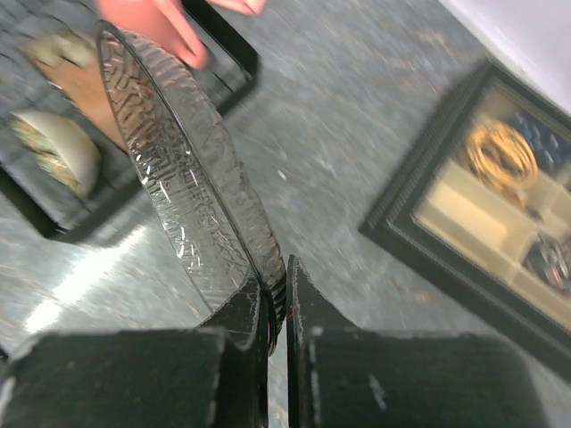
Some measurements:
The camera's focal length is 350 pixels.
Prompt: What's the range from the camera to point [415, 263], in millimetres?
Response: Depth: 403 millimetres.

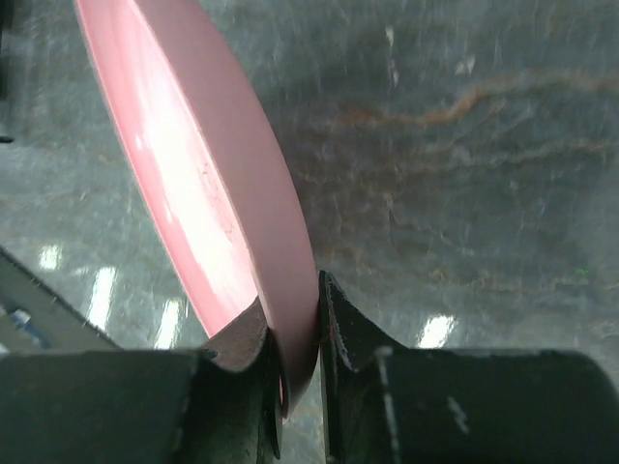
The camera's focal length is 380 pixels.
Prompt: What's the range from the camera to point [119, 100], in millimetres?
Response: Depth: 205 millimetres.

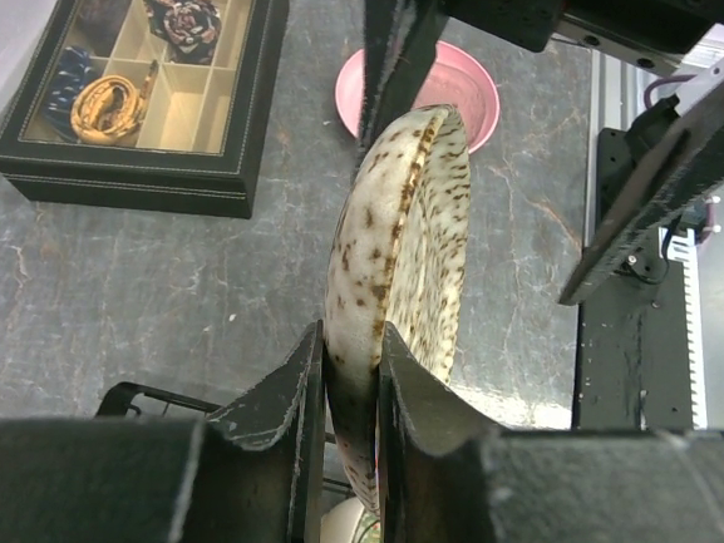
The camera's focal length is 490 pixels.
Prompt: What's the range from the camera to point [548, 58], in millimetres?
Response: Depth: 676 millimetres.

